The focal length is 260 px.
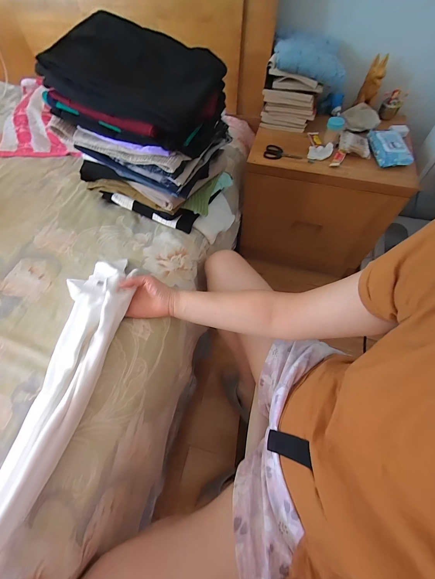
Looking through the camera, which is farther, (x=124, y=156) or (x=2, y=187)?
(x=2, y=187)

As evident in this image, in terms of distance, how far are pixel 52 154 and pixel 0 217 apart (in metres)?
0.31

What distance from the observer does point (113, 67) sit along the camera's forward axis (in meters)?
0.49

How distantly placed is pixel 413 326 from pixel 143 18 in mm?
1080

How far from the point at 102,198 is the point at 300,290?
86.4cm

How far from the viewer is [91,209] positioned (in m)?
0.71

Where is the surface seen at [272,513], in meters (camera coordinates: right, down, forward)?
(0.085, 0.349, 0.401)

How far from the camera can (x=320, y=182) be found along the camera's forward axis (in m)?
0.76

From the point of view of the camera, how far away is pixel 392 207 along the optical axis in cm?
78.2

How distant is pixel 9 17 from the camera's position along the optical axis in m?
0.84

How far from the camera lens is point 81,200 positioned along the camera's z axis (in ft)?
2.38

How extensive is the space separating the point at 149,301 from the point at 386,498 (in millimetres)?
474

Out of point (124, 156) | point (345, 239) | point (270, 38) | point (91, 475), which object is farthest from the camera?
point (345, 239)

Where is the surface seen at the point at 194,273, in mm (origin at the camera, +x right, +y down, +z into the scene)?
(-57, -42, 648)

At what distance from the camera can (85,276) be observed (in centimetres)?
60.3

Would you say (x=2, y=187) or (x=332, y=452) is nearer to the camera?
(x=332, y=452)

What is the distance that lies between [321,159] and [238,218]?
0.33 metres

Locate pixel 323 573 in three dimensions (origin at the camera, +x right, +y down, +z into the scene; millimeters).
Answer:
(148, 396, 358)

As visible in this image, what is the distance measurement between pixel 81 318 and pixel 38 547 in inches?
13.16

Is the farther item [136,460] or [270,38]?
[270,38]

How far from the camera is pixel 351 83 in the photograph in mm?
808

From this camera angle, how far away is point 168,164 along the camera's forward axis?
0.51m

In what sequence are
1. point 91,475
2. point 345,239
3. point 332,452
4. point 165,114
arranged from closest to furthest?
point 332,452, point 91,475, point 165,114, point 345,239
